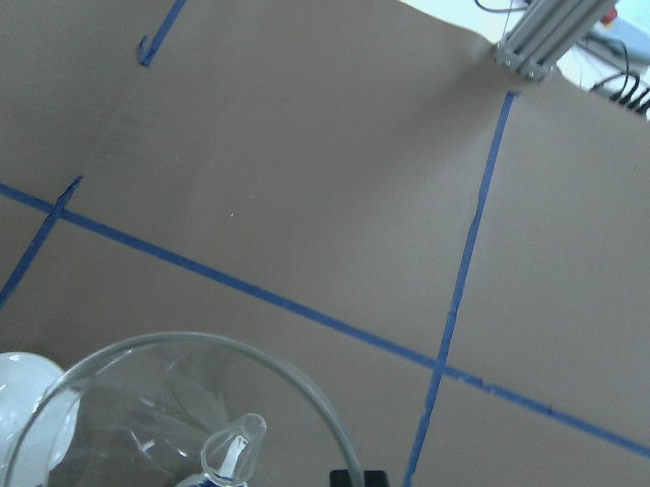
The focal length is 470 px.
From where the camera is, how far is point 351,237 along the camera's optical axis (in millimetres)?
482

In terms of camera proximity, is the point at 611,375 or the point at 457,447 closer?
the point at 457,447

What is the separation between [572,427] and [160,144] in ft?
1.652

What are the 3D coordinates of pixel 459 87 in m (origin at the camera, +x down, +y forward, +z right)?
(-0.182, 0.543, 0.155)

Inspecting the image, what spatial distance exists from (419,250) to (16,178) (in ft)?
1.314

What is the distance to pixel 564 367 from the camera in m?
0.486

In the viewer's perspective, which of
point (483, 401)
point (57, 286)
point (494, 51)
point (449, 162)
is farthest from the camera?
point (494, 51)

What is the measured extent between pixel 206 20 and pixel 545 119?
0.402 metres

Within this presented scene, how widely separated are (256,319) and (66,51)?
1.113 ft

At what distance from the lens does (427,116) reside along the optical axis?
0.529 metres

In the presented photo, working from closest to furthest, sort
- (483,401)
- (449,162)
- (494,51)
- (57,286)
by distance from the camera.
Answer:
(57,286)
(483,401)
(449,162)
(494,51)

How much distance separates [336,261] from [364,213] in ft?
0.195

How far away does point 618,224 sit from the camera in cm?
53.4

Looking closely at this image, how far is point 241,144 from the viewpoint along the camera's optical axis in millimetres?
488

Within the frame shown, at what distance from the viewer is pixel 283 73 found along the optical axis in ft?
1.688

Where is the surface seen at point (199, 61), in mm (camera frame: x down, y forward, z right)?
(-197, 504, -134)

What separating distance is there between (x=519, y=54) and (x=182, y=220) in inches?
17.05

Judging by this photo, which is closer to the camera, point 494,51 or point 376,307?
point 376,307

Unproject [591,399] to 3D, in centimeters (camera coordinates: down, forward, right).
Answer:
(15.8, 48.3, 27.4)

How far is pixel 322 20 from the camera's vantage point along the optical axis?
0.538 m

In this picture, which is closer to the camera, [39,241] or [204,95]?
[39,241]

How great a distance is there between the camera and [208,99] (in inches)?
19.49

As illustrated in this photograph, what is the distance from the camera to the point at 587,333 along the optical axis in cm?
49.9
